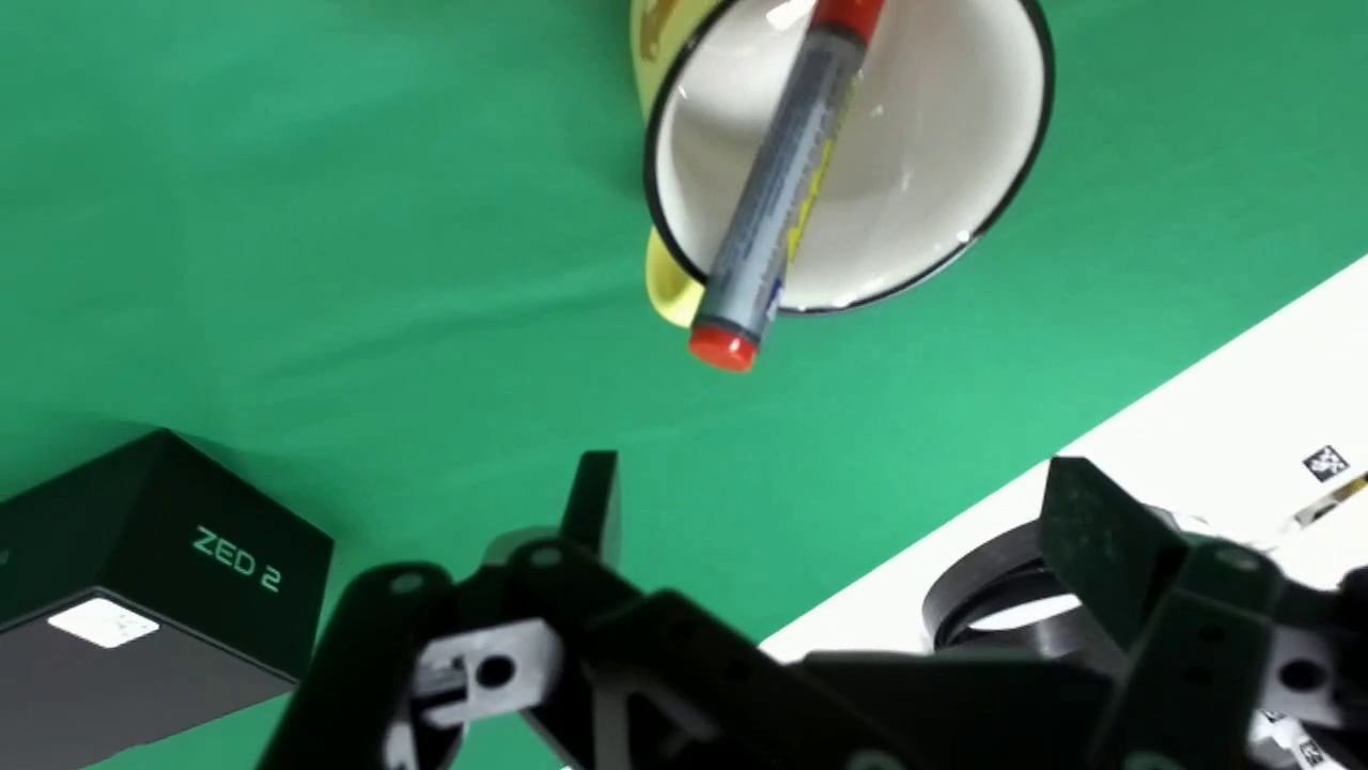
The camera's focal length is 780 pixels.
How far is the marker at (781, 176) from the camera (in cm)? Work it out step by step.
Physical size ≈ 1.4 cm
Endpoints: (753, 166), (812, 188)
Apparent size = sqrt((812 - 753)^2 + (188 - 166)^2) = 63 px
Distance from the camera = focal length * physical size / apparent size = 780 * 1.4 / 63 = 17.3 cm
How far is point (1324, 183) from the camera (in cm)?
33.7
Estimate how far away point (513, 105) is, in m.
0.253
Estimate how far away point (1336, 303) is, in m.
0.401
